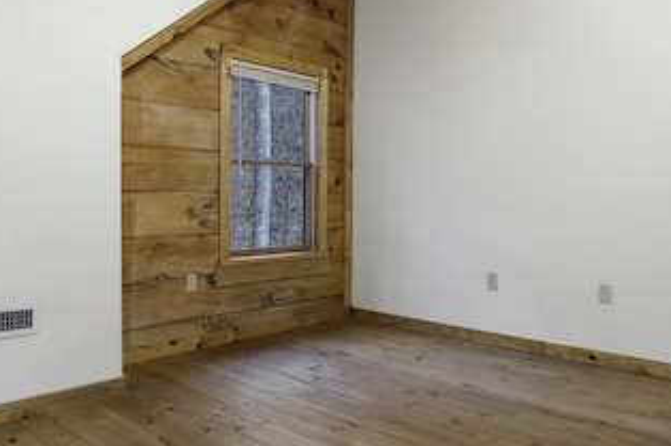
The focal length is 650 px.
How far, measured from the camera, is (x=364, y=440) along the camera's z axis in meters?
2.62

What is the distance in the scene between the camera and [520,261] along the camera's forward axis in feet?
13.2

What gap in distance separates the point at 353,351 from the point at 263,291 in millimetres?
746

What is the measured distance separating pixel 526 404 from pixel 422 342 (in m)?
1.16

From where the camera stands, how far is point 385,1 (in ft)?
15.3

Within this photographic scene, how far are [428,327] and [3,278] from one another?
2.73 metres

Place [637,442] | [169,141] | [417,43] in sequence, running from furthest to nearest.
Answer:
1. [417,43]
2. [169,141]
3. [637,442]

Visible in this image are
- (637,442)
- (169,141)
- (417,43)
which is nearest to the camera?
(637,442)

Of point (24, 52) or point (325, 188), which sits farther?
point (325, 188)

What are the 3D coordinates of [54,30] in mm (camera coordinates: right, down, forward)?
(-1279, -873, 2856)

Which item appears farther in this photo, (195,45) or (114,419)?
(195,45)

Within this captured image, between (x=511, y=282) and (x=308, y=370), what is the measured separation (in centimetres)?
139

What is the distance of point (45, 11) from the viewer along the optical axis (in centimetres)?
282

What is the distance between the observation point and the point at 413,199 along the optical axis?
14.9 ft

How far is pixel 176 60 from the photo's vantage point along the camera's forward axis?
3.70 metres

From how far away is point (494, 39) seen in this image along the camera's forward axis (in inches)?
162

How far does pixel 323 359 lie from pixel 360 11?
2.59 m

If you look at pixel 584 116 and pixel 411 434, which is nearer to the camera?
pixel 411 434

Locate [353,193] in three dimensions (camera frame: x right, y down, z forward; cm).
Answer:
(12, -23, 492)

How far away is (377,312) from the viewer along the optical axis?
4772 mm

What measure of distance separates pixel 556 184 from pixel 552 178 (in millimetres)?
46

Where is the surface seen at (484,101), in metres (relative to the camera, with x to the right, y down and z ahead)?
(0.93, -0.77, 4.18)

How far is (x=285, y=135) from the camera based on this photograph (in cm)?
455
